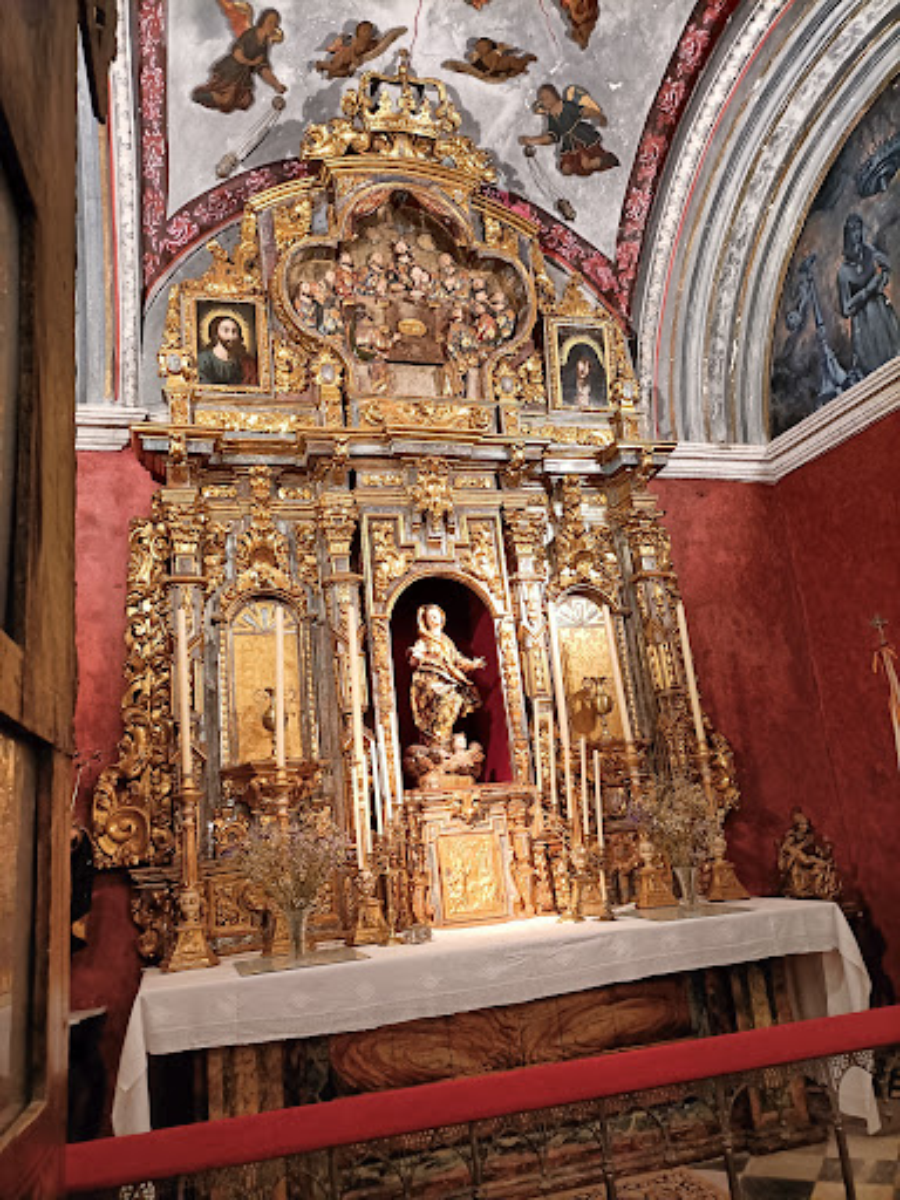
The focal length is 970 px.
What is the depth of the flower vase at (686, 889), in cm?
615.2
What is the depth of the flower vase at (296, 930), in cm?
533.2
